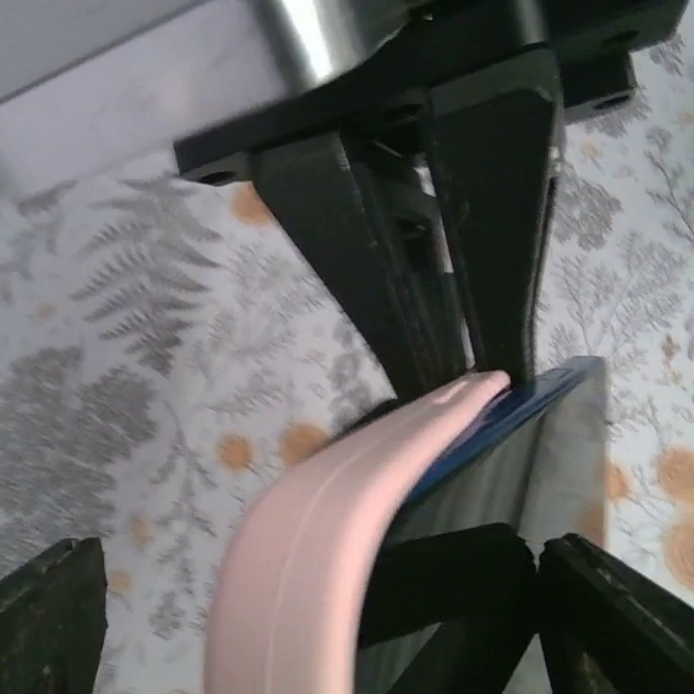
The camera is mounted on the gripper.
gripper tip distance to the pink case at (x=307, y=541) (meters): 0.037
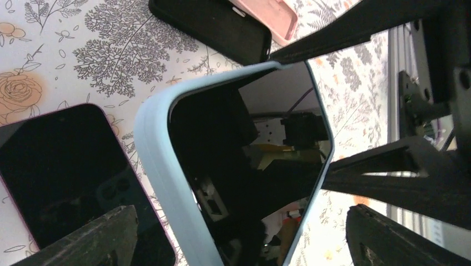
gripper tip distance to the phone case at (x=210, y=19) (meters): 0.259
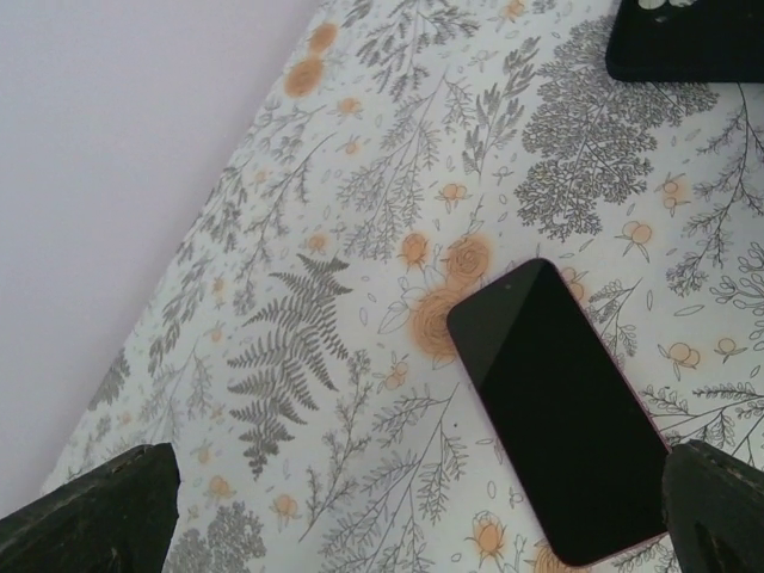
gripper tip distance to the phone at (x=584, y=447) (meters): 0.182
